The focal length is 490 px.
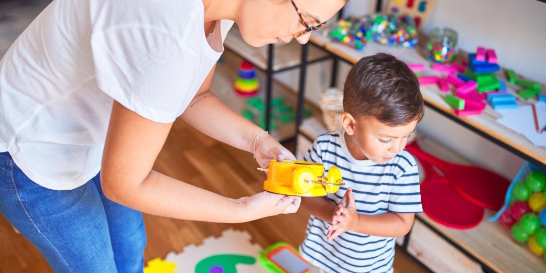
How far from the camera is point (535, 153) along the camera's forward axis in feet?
4.39

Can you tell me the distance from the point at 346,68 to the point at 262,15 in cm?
171

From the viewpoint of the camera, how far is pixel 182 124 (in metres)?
2.72

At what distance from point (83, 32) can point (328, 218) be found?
72cm

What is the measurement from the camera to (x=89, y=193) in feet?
3.43

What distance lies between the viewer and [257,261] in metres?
1.86

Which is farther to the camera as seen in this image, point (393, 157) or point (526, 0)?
point (526, 0)

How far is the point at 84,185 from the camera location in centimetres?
104

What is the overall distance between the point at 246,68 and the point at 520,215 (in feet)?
5.63

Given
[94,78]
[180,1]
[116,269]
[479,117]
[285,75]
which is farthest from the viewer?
[285,75]

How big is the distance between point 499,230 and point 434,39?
2.33ft

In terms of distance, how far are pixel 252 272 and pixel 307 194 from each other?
919mm

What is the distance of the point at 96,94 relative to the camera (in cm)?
88

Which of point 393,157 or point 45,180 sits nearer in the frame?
point 45,180

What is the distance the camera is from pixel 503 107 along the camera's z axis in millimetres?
1534

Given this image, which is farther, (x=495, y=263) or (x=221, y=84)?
(x=221, y=84)

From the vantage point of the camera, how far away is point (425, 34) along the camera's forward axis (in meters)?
2.00

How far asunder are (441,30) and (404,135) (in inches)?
36.1

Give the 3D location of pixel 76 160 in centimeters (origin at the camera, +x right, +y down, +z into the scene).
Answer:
(-38, 5, 97)

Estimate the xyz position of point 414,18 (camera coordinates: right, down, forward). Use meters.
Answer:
(0.58, -0.49, 2.03)

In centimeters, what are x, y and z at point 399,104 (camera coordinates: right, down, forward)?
(28, -7, 110)

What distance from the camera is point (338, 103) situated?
78.3 inches

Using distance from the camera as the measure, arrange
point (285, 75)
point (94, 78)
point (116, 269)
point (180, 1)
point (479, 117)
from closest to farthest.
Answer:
point (180, 1) → point (94, 78) → point (116, 269) → point (479, 117) → point (285, 75)
